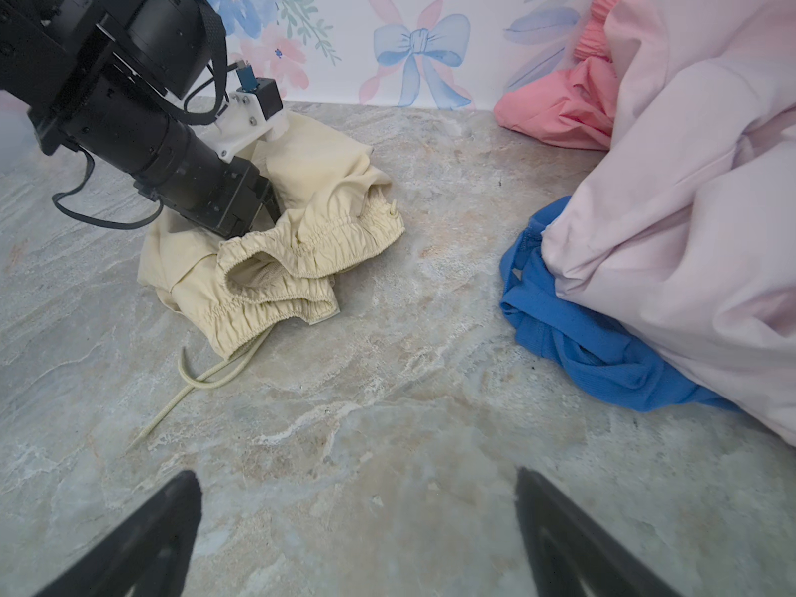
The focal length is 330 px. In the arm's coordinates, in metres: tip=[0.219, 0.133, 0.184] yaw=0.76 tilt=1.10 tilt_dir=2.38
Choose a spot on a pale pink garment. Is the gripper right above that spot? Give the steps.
Pale pink garment: pixel (733, 206)
Going straight down, the gripper lands at: (380, 530)
Error right in the picture ≈ 0.213 m
Error up in the picture ≈ 0.137 m
Picture right, in the arm's axes = (cos(yaw), sin(yaw)) = (cos(0.76), sin(0.76)) = (0.725, 0.689)
Picture up, in the arm's axes = (-sin(yaw), cos(yaw)) = (-0.689, 0.725)
Move = error right × picture right + error up × picture up = 0.213 × (0.725, 0.689) + 0.137 × (-0.689, 0.725) = (0.060, 0.246) m
Target = tip + move = (0.219, 0.133) + (0.060, 0.246) = (0.279, 0.379) m
Distance to move = √(0.060² + 0.246²) = 0.253 m
Lined up (within 0.02 m)? 0.253 ≥ 0.02, so no
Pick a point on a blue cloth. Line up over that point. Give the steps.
Blue cloth: pixel (577, 336)
Going straight down, the gripper lands at: (380, 530)
Error right in the picture ≈ 0.162 m
Error up in the picture ≈ 0.117 m
Picture right, in the arm's axes = (cos(yaw), sin(yaw)) = (cos(0.76), sin(0.76)) = (0.725, 0.689)
Picture up, in the arm's axes = (-sin(yaw), cos(yaw)) = (-0.689, 0.725)
Move = error right × picture right + error up × picture up = 0.162 × (0.725, 0.689) + 0.117 × (-0.689, 0.725) = (0.037, 0.196) m
Target = tip + move = (0.219, 0.133) + (0.037, 0.196) = (0.256, 0.329) m
Distance to move = √(0.037² + 0.196²) = 0.199 m
Lined up before moving (within 0.02 m)? 0.199 ≥ 0.02, so no
